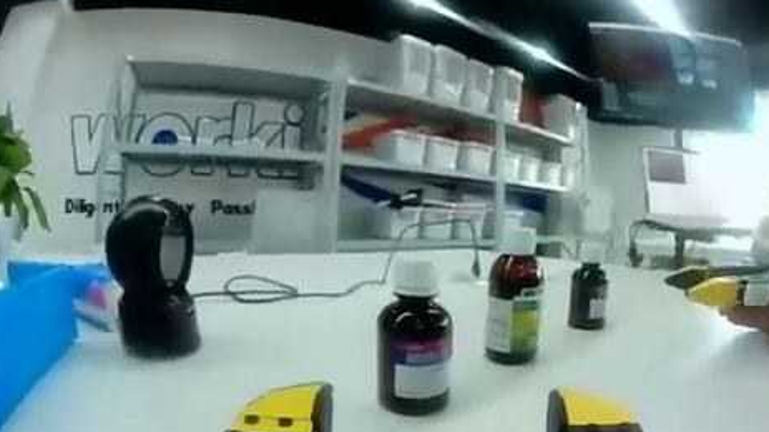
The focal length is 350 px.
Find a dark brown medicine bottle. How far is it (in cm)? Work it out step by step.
Position in the image: (414, 328)
Edges: (379, 338), (450, 338)
Span in the image = 450 - 379 = 71 px
Actual span ≈ 4.3 cm
Distance from the camera = focal length * actual span / span in the image = 350 * 4.3 / 71 = 21.2 cm
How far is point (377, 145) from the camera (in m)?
2.544
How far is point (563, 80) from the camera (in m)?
3.613
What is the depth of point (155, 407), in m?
0.157
